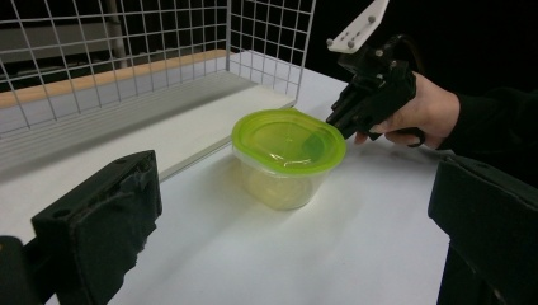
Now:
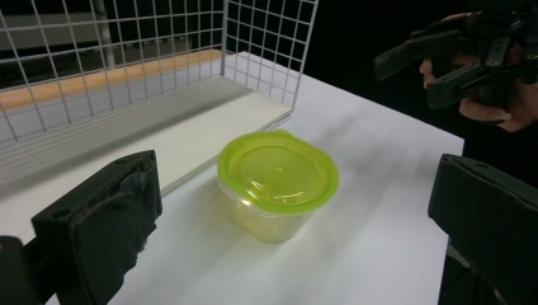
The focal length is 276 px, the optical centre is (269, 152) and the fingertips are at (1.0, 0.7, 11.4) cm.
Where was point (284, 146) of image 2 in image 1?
[293, 122]
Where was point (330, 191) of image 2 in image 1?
[338, 155]
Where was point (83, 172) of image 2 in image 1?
[91, 155]
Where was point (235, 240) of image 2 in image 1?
[247, 208]
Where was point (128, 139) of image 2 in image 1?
[136, 126]
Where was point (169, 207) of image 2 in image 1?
[181, 184]
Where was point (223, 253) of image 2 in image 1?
[236, 221]
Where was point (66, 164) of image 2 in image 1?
[75, 148]
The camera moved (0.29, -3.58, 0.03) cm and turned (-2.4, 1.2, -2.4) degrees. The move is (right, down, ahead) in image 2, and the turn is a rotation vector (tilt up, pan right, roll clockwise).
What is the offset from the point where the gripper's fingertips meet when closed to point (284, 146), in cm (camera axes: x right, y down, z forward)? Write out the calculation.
Match in image 1: (293, 122)
Lens distortion: small
Corrected for the turn = (293, 122) rotated by (2.4, -1.2, 2.4) degrees = (289, 111)
Parallax in y = 111 - 146 = -35 px
Pixels from centre = 111 - 152 = -41 px
Depth = (focal length · move down - pixels from centre · move ahead) / parallax = (276 · (-3.58) - (-41) · 0.03) / (-35) = (-988.08 - (-1.23)) / (-35) = -986.85 / (-35) = 28.2 cm
Right of the camera = (x - centre x) · depth / focal length = (284 - 269) · 28.2 / 276 = 1.5 cm
Down from the camera = (y - centre y) · depth / focal length = (146 - 152) · 28.2 / 276 = -0.6 cm
From the fingertips = (right, down, depth) - fingertips = (1.5, -0.6, 28.2) - (1.0, 0.7, 11.4) = (0.5, -1.3, 16.8) cm
Between the fingers? no
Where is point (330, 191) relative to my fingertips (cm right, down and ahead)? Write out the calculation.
Match in image 1: (338, 155)
Lens distortion: small
Corrected for the turn = (338, 155) rotated by (2.4, -1.2, 2.4) degrees = (332, 146)
Parallax in y = 146 - 191 = -45 px
Pixels from centre = 146 - 152 = -6 px
Depth = (focal length · move down - pixels from centre · move ahead) / parallax = (276 · (-3.58) - (-6) · 0.03) / (-45) = (-988.08 - (-0.18)) / (-45) = -987.9 / (-45) = 22.0 cm
Right of the camera = (x - centre x) · depth / focal length = (330 - 269) · 22.0 / 276 = 4.9 cm
Down from the camera = (y - centre y) · depth / focal length = (191 - 152) · 22.0 / 276 = 3.1 cm
From the fingertips = (right, down, depth) - fingertips = (4.9, 3.1, 22.0) - (1.0, 0.7, 11.4) = (3.9, 2.4, 10.6) cm
Between the fingers? no
